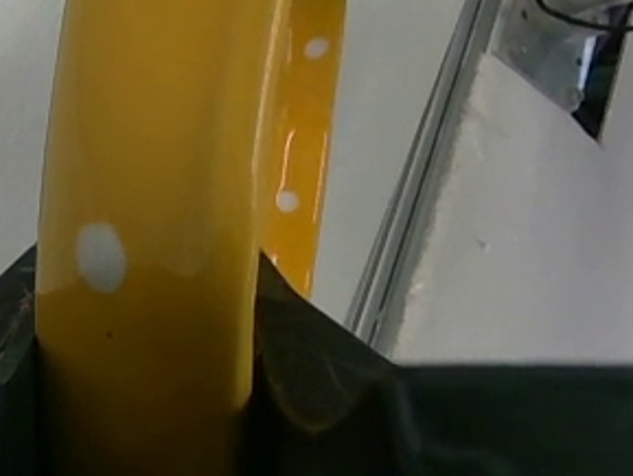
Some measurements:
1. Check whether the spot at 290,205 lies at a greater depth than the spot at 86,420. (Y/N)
Y.
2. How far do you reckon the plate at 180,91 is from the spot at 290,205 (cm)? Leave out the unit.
15.8
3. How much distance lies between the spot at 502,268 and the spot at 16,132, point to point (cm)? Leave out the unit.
32.5
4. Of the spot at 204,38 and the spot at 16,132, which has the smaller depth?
spot at 204,38
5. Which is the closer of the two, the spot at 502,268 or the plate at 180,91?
plate at 180,91
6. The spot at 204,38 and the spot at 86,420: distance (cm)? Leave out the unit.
4.2
